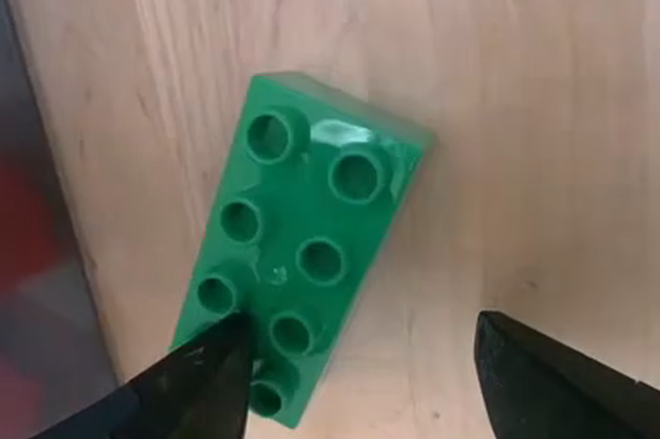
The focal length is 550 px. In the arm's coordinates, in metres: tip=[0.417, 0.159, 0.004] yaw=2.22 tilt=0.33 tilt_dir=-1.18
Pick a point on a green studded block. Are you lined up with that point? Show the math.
Green studded block: at (301, 245)
Where the gripper would land: (373, 337)
Error right in the picture ≈ -0.010 m
Error up in the picture ≈ 0.024 m
Picture right, in the arm's axes = (cos(yaw), sin(yaw)) = (cos(2.22), sin(2.22)) = (-0.605, 0.797)
Picture up, in the arm's axes = (-sin(yaw), cos(yaw)) = (-0.797, -0.605)
Move = error right × picture right + error up × picture up = -0.010 × (-0.605, 0.797) + 0.024 × (-0.797, -0.605) = (-0.013, -0.022) m
Target = tip + move = (0.417, 0.159) + (-0.013, -0.022) = (0.404, 0.137) m
Distance to move = √((-0.013)² + (-0.022)²) = 0.026 m
Lined up (within 0.02 m)? 0.026 ≥ 0.02, so no
